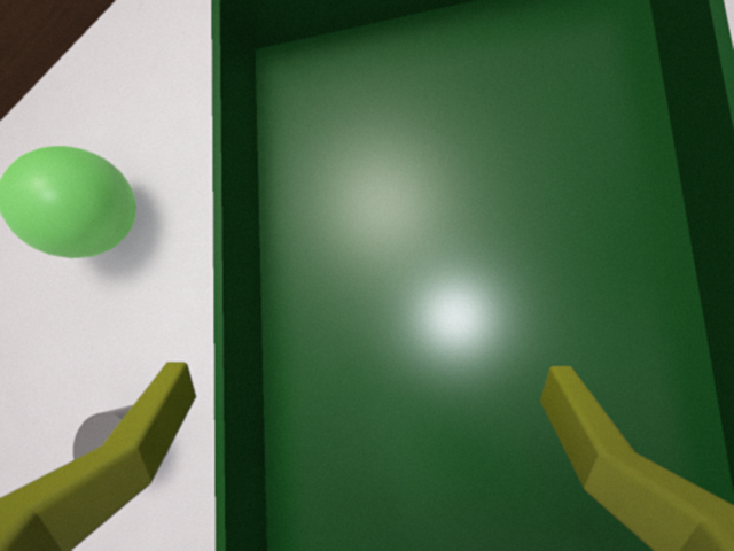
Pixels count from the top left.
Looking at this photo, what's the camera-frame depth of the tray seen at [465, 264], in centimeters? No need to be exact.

18

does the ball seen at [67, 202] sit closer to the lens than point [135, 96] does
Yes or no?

Yes.

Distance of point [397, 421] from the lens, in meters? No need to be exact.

0.18

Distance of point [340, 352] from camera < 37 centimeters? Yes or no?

Yes.

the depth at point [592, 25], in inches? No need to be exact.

7

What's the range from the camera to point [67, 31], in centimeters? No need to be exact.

45

